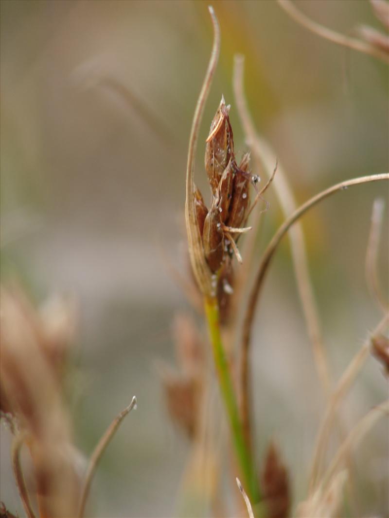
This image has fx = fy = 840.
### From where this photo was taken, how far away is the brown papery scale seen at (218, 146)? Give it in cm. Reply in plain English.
Relative to the camera, the brown papery scale seen at (218, 146) sits at a depth of 4.1 cm.

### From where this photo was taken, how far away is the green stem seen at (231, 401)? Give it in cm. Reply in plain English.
Relative to the camera, the green stem seen at (231, 401) sits at a depth of 4.6 cm.

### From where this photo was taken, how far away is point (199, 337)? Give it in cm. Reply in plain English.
Relative to the camera, point (199, 337) sits at a depth of 5.7 cm.

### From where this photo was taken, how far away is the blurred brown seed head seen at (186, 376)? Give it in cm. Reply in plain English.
Relative to the camera, the blurred brown seed head seen at (186, 376) sits at a depth of 5.7 cm.

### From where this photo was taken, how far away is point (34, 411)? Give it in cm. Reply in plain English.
Relative to the camera, point (34, 411) sits at a depth of 4.6 cm.

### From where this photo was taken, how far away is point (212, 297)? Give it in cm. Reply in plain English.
Relative to the camera, point (212, 297) sits at a depth of 4.5 cm.

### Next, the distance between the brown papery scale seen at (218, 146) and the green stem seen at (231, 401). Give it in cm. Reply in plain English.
The distance separating the brown papery scale seen at (218, 146) and the green stem seen at (231, 401) is roughly 1.4 cm.

